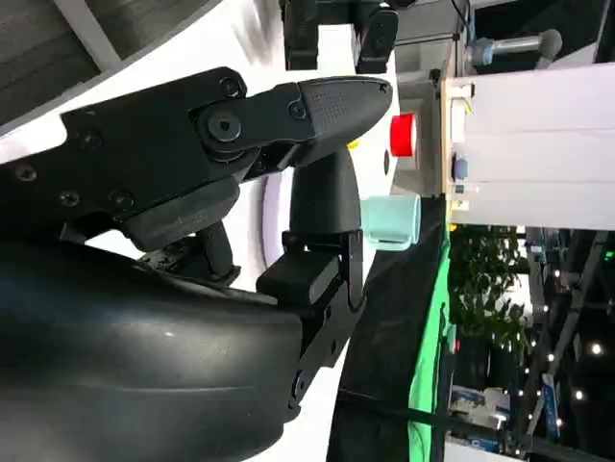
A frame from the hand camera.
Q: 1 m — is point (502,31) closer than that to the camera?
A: no
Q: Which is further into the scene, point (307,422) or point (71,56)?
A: point (71,56)
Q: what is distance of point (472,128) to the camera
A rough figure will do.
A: roughly 2.1 m
